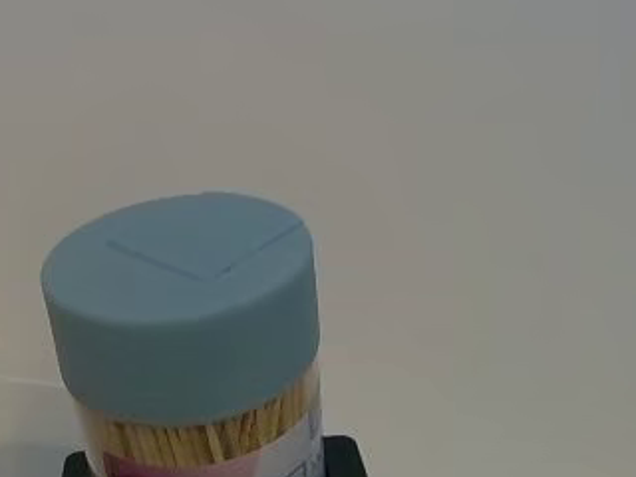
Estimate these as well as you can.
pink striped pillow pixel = Not visible.
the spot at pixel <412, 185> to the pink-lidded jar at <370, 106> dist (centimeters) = No pink-lidded jar visible.
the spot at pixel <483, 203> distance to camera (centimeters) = 35
